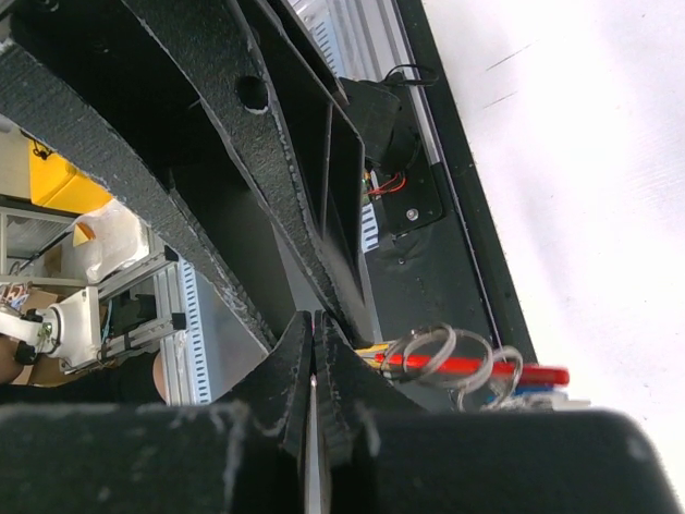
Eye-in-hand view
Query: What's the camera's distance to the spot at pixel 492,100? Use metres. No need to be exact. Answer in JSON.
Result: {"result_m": 0.52}
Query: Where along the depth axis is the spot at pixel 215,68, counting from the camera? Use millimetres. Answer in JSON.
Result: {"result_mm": 115}
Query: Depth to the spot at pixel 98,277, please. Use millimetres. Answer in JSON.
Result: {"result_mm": 2464}
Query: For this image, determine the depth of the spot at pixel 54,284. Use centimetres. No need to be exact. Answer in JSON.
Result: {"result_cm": 245}
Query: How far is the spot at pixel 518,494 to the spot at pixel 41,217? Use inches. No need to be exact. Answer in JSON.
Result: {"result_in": 113}
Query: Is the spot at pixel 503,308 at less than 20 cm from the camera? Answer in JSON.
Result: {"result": false}
